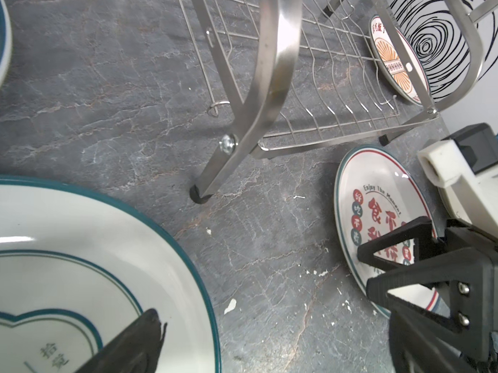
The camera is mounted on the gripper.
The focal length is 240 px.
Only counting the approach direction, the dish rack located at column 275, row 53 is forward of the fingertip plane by 4.0 cm.
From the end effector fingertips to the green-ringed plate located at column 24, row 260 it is 13.4 cm.
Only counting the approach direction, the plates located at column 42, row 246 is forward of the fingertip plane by 4.2 cm.
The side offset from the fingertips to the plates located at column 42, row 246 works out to 12.4 cm to the left.
